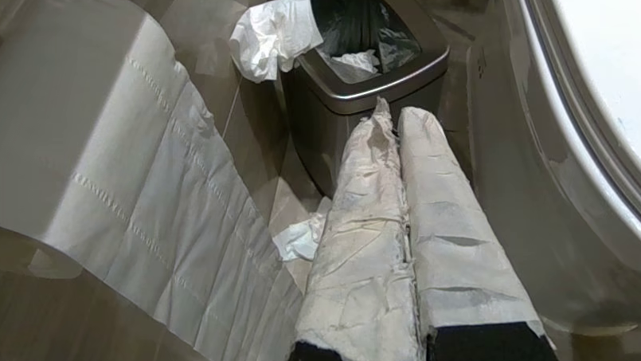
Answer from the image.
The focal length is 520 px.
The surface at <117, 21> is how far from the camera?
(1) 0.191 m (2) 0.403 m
1

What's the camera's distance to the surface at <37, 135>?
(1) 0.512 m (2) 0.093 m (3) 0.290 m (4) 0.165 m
4

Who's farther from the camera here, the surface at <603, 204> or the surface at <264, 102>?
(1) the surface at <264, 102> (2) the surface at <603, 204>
1

